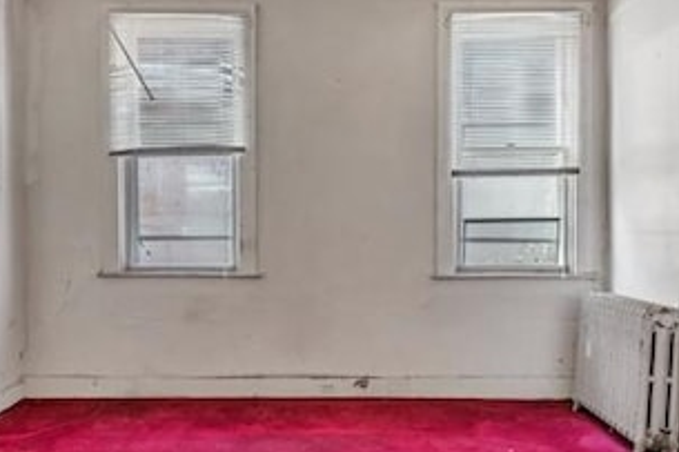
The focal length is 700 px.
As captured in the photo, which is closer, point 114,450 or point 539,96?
point 114,450

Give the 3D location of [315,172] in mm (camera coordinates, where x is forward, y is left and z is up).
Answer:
(4283, 151, 330)

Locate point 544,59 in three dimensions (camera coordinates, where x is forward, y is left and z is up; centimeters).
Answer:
(431, -127, 104)

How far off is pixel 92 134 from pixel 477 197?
241 centimetres

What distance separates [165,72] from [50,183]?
992 millimetres

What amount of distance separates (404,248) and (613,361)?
1346mm

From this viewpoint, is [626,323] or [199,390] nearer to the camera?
[626,323]

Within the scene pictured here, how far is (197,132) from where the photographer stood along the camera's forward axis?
14.0ft

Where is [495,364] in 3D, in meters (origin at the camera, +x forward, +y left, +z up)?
(4.29, -0.96, -0.85)

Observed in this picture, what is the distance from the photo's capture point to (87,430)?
12.1 ft

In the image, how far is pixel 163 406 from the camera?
4138mm

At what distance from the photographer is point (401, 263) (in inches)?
169

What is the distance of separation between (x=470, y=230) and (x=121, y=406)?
93.2 inches

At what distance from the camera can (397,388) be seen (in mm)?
4291

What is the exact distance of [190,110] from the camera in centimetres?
428

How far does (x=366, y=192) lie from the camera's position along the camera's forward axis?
430cm

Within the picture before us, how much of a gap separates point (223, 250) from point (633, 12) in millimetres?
2745

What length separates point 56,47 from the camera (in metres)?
4.28

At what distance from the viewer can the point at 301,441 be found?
3.52 m

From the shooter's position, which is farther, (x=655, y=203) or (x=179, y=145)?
(x=179, y=145)

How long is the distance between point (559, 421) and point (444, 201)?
1.43 m
